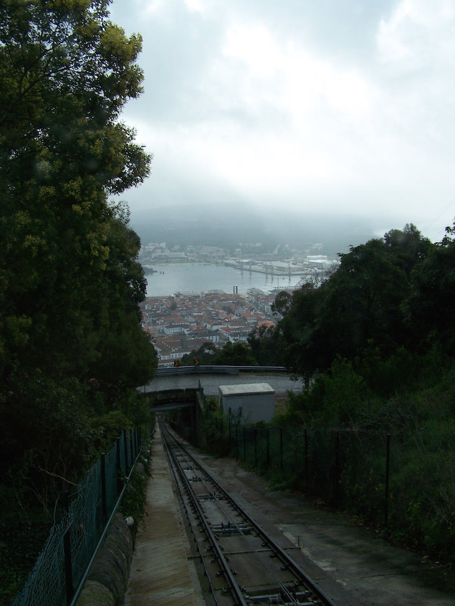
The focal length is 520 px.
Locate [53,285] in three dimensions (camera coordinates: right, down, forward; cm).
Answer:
(-381, -39, 1131)

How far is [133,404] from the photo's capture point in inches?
874

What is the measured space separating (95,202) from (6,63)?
335 cm

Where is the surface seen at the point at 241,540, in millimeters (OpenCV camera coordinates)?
(261, 4429, 9602)

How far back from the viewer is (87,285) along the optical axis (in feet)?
40.8

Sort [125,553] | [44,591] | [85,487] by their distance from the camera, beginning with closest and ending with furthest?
[44,591], [85,487], [125,553]

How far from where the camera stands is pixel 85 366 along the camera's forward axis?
17906mm

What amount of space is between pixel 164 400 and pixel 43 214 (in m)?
33.9

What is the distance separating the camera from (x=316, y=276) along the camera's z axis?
147ft

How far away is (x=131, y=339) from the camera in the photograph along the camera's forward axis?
25312mm

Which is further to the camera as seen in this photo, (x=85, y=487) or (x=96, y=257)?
(x=96, y=257)

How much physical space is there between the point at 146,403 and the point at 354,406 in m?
16.0

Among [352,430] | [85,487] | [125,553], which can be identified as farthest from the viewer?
[352,430]

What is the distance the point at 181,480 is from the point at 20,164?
13141 millimetres

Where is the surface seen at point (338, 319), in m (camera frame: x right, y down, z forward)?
(5.03, 0.75, 23.28)

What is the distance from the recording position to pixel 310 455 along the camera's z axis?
13.3m

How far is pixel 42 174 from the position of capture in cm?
905

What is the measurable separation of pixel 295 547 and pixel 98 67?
959 cm

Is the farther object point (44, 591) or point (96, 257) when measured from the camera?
point (96, 257)

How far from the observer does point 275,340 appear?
5266cm

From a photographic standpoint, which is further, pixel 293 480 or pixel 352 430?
pixel 293 480

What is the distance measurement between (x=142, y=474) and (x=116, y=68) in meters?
9.10

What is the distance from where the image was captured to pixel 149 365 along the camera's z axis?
2738 cm
